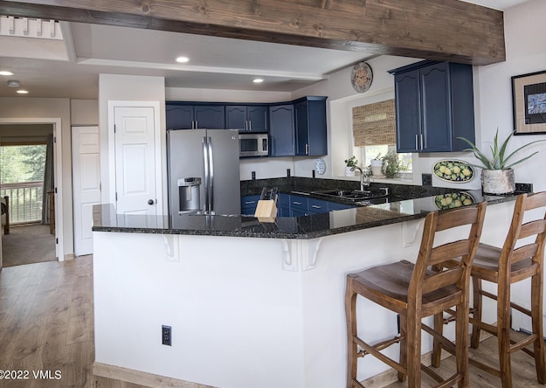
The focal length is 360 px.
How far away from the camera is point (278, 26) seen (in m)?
1.93

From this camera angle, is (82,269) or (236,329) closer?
(236,329)

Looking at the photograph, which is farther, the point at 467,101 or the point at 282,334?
the point at 467,101

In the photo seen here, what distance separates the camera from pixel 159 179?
4274 mm

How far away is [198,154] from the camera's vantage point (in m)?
4.24

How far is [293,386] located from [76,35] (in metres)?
3.12

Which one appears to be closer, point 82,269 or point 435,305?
point 435,305

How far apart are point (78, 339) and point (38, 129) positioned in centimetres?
696

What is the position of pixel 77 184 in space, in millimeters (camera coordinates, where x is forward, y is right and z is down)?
(5378, -2922, -137)

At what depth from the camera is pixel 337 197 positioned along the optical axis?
3865 mm

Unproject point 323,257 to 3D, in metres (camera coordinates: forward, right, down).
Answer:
(1.91, 0.27, 0.34)

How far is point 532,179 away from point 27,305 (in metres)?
4.52

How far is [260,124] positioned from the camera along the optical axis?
516 centimetres

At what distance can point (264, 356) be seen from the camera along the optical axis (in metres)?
1.91

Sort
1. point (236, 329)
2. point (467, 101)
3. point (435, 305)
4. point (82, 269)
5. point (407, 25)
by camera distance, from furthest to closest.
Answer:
1. point (82, 269)
2. point (467, 101)
3. point (407, 25)
4. point (236, 329)
5. point (435, 305)

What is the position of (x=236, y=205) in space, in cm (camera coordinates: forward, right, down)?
(450, -46, 15)

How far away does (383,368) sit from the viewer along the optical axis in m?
2.14

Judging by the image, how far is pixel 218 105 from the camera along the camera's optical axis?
4.89 metres

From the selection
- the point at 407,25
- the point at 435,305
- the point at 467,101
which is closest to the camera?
the point at 435,305

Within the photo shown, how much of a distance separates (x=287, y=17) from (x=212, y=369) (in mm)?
1984

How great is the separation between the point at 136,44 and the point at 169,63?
65cm

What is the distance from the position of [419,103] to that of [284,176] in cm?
283

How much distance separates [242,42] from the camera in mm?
3339
